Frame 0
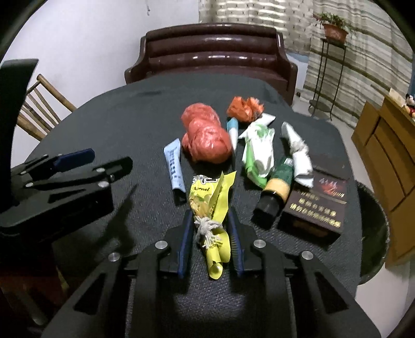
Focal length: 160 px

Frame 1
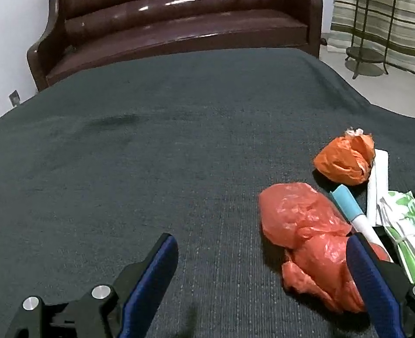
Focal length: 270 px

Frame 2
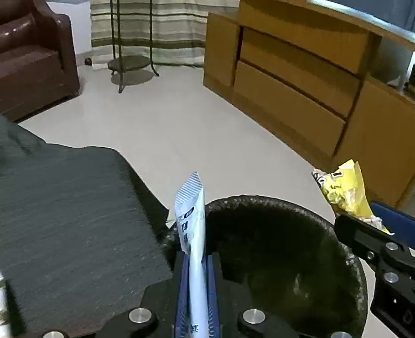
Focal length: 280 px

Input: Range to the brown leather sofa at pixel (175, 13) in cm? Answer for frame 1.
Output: 167.4
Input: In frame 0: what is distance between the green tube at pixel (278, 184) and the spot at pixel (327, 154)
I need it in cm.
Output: 12.2
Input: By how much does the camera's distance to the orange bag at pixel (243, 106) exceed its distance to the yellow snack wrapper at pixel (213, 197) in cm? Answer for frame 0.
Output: 9.1
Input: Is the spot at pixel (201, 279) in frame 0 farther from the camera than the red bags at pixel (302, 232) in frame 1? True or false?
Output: false
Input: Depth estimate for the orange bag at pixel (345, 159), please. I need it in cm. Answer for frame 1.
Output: 17.6
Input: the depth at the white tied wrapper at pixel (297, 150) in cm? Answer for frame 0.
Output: 14.5
